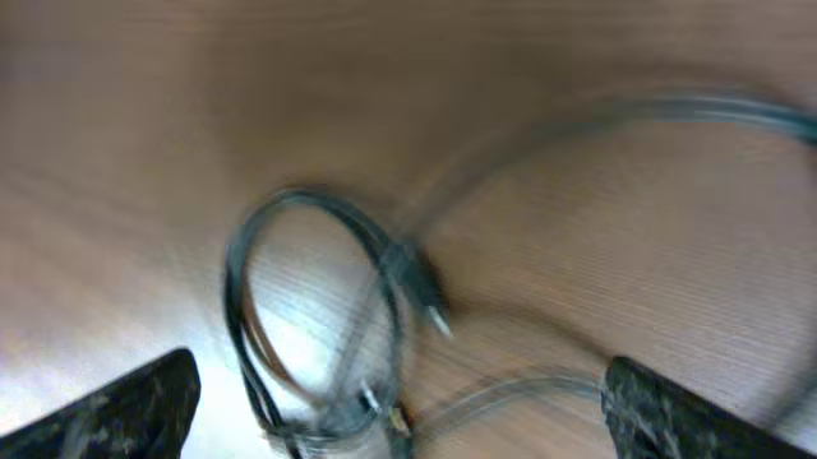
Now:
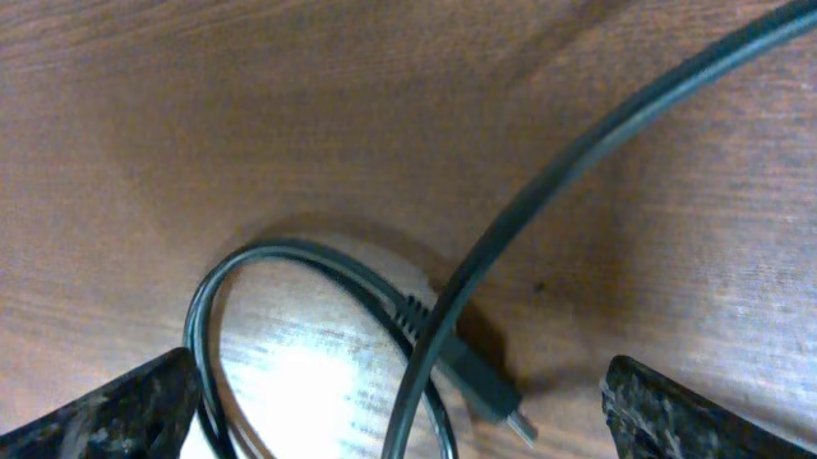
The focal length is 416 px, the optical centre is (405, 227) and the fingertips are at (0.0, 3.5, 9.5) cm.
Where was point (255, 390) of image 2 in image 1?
[271, 301]
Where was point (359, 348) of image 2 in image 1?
[351, 276]
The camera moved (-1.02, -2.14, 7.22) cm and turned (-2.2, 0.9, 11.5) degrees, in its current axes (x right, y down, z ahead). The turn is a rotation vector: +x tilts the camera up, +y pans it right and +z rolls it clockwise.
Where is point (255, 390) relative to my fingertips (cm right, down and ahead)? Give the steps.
In image 1: (271, 301)
Lens distortion: small
Corrected for the turn = (271, 301) rotated by (2.2, -0.9, -11.5) degrees = (281, 311)
Disparity in y = 311 − 390 = -79 px
Pixels from centre = 311 − 227 = 84 px
Depth = (focal length × move down − pixels from centre × move ahead) / disparity = (416 × (-2.14) − 84 × 7.22) / (-79) = (-890.24 − 606.48) / (-79) = -1496.72 / (-79) = 18.9 cm
Right of the camera = (x − centre x) × depth / focal length = (255 − 405) × 18.9 / 416 = -6.8 cm
Down from the camera = (y − centre y) × depth / focal length = (390 − 227) × 18.9 / 416 = 7.4 cm
Offset = (right, down, depth) − fingertips = (-6.8, 7.4, 18.9) − (0.0, 3.5, 9.5) = (-6.8, 3.9, 9.4) cm
Would the fingertips close on that exact spot? no
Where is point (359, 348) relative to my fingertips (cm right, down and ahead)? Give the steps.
In image 1: (351, 276)
Lens distortion: small
Corrected for the turn = (351, 276) rotated by (2.2, -0.9, -11.5) degrees = (354, 270)
Disparity in y = 270 − 348 = -78 px
Pixels from centre = 270 − 227 = 43 px
Depth = (focal length × move down − pixels from centre × move ahead) / disparity = (416 × (-2.14) − 43 × 7.22) / (-78) = (-890.24 − 310.46) / (-78) = -1200.7 / (-78) = 15.4 cm
Right of the camera = (x − centre x) × depth / focal length = (359 − 405) × 15.4 / 416 = -1.7 cm
Down from the camera = (y − centre y) × depth / focal length = (348 − 227) × 15.4 / 416 = 4.5 cm
Offset = (right, down, depth) − fingertips = (-1.7, 4.5, 15.4) − (0.0, 3.5, 9.5) = (-1.7, 1.0, 5.9) cm
Would the fingertips close on that exact spot? no
